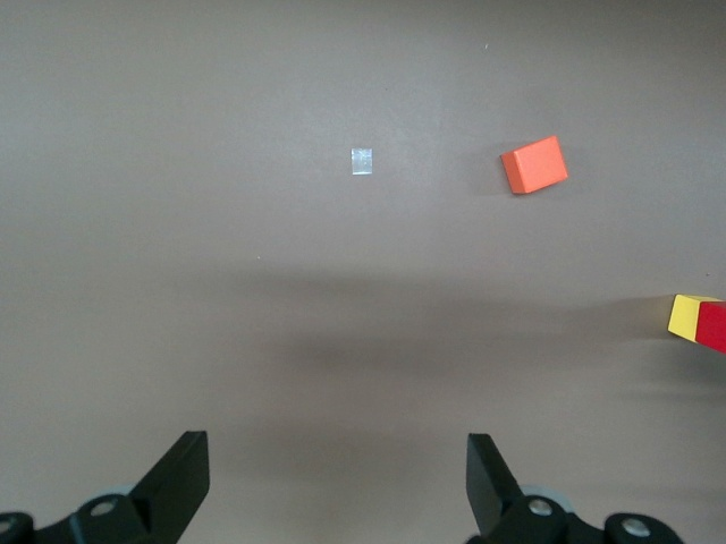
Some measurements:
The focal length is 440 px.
Between the spot at pixel (x=295, y=383) and the orange-red cube at (x=534, y=164), the more distant from the lens is the spot at pixel (x=295, y=383).
Relative to the camera, the spot at pixel (x=49, y=483) sits at a depth of 60.9 cm.
The z-distance from the camera to the yellow block at (x=684, y=317) is 53.4 cm.
